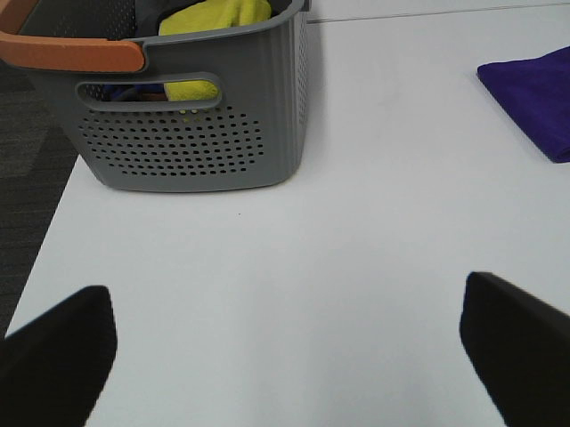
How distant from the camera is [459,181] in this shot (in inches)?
16.76

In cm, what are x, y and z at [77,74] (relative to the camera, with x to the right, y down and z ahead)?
(-15.0, -8.8, 32.5)

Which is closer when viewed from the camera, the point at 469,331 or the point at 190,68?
the point at 469,331

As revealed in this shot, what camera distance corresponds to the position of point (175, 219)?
16.64 inches

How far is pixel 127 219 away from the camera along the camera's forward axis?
1.398 ft

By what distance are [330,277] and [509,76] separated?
1.061 feet

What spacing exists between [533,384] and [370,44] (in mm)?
547

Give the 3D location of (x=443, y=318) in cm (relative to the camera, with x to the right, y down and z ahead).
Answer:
(12.5, 9.6, 34.4)

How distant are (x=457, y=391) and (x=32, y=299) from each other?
34.5cm

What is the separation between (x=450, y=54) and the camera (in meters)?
0.557

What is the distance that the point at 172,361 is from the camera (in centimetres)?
33.5

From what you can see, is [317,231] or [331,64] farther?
[331,64]

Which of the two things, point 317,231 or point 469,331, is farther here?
point 317,231

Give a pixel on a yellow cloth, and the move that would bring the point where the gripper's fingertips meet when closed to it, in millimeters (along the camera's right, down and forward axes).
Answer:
(214, 21), offset (-69, -204, 321)

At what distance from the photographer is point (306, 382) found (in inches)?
12.62

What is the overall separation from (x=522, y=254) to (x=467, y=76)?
0.812 feet

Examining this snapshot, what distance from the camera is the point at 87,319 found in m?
0.106

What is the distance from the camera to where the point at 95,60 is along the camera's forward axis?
305mm
